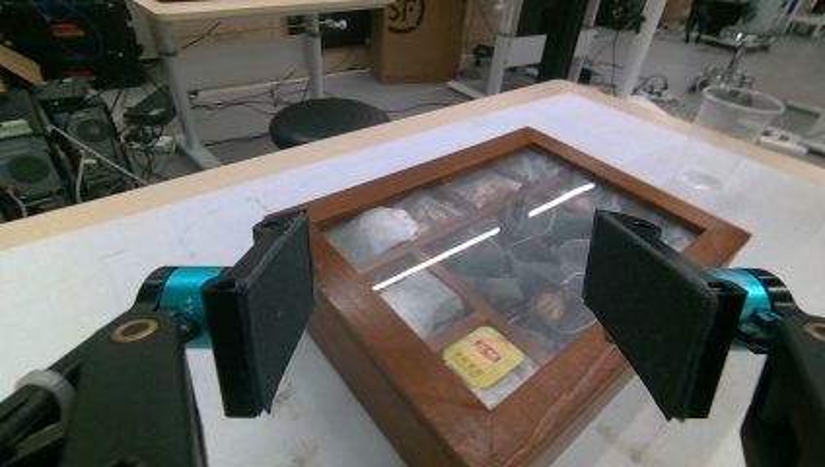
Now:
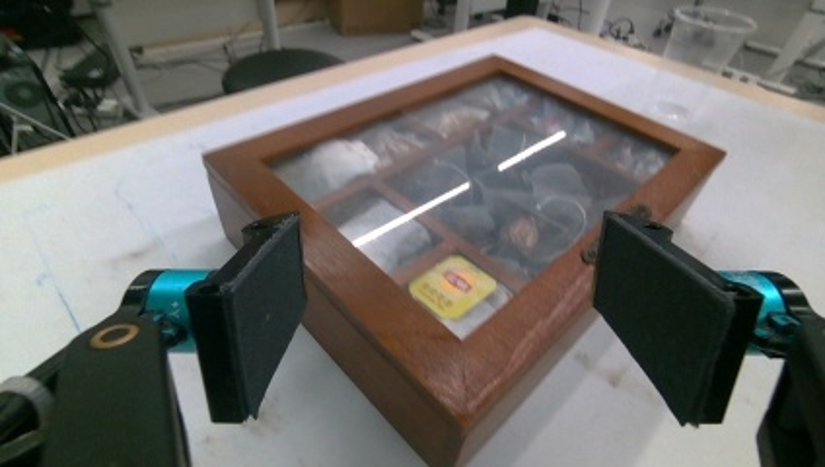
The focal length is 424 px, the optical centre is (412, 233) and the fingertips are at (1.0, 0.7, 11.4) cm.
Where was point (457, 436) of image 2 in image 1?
out of view
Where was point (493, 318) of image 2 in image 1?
[520, 389]
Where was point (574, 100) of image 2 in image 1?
[603, 175]
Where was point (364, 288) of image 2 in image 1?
[403, 354]
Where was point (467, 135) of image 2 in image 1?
[501, 205]
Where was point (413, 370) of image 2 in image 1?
[446, 436]
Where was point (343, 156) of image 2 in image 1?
[386, 223]
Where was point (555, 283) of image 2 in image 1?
[579, 359]
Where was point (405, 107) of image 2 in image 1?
[444, 177]
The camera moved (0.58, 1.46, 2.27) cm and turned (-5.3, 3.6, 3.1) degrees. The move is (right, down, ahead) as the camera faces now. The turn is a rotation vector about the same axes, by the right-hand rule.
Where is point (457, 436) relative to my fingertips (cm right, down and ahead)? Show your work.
In image 1: out of view, so can't triangulate
Depth ≈ 14.2 cm
Right of the camera = (x - centre x) · depth / focal length = (457 - 412) · 14.2 / 424 = 1.5 cm
Down from the camera = (y - centre y) · depth / focal length = (436 - 233) · 14.2 / 424 = 6.8 cm
Offset = (right, down, depth) - fingertips = (1.5, 6.8, 14.2) - (1.0, 0.7, 11.4) = (0.5, 6.1, 2.8) cm
Between the fingers? no
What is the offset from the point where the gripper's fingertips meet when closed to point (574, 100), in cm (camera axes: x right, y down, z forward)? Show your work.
In image 1: (603, 175)
Lens distortion: small
With the camera's turn undone = (603, 175) rotated by (5.3, -3.6, -3.1) degrees = (570, 127)
Parallax in y = 127 - 100 = 27 px
Pixels from centre = 127 - 233 = -106 px
Depth = (focal length · move down - pixels from centre · move ahead) / parallax = (424 · 1.46 - (-106) · 2.27) / 27 = (619.04 - (-240.62)) / 27 = 859.66 / 27 = 31.8 cm
Right of the camera = (x - centre x) · depth / focal length = (574 - 412) · 31.8 / 424 = 12.2 cm
Down from the camera = (y - centre y) · depth / focal length = (100 - 233) · 31.8 / 424 = -10.0 cm
Offset = (right, down, depth) - fingertips = (12.2, -10.0, 31.8) - (1.0, 0.7, 11.4) = (11.2, -10.7, 20.4) cm
Between the fingers? no
